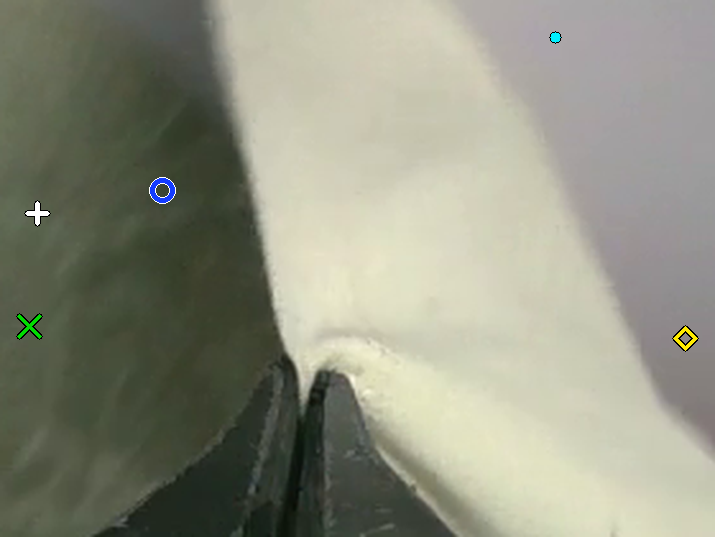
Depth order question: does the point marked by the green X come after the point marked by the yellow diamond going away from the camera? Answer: No
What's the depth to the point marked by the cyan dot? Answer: 0.553 metres
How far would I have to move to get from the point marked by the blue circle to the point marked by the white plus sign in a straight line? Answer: 0.088 metres
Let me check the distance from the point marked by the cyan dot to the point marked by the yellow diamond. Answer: 0.281 metres
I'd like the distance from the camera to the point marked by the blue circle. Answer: 0.588 metres
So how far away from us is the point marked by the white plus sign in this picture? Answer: 0.519 metres
